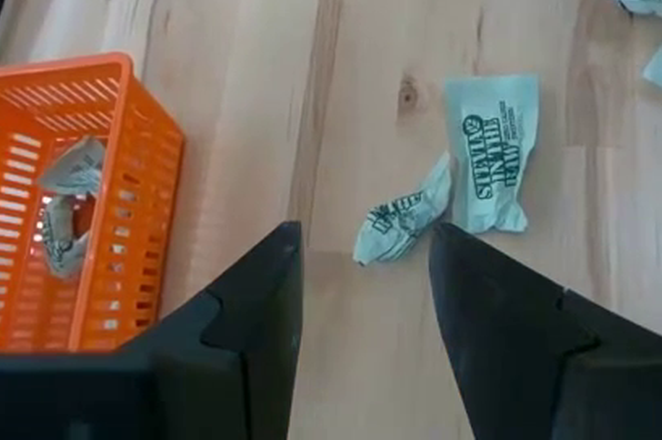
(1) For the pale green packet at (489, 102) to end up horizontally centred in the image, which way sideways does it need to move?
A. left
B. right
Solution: A.
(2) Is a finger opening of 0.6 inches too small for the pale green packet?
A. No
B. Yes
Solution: B.
